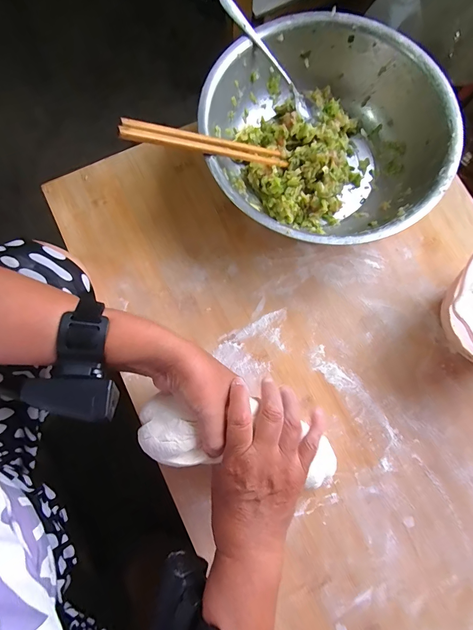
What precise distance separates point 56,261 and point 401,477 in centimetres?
43.1

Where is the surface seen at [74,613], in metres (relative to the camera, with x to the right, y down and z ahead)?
(-0.189, 0.347, 0.394)

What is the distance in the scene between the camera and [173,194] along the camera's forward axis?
426 millimetres

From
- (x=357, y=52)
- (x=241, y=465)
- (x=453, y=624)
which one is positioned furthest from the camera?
(x=357, y=52)

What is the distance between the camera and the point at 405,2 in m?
0.559

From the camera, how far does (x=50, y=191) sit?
17.09 inches

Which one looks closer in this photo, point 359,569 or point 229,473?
point 229,473

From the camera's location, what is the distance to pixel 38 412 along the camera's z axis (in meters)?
0.362

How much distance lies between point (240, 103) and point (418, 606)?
1.962 ft

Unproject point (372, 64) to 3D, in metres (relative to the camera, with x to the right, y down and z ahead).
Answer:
(0.164, -0.303, 0.404)

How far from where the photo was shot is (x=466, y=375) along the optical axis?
0.392 meters

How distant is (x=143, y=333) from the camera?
281 millimetres

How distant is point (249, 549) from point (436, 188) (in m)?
0.382

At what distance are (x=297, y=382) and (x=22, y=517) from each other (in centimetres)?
30.1

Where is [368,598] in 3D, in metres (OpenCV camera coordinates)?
(0.137, 0.294, 0.351)

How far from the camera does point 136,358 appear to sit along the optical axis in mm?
284

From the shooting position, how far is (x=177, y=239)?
41.7 centimetres

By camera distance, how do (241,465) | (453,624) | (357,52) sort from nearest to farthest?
(241,465) → (453,624) → (357,52)

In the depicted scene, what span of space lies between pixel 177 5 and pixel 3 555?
41.00 inches

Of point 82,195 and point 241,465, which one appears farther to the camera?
point 82,195

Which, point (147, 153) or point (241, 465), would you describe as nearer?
point (241, 465)

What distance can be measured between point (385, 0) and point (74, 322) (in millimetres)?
745

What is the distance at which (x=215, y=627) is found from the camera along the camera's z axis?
0.249 m
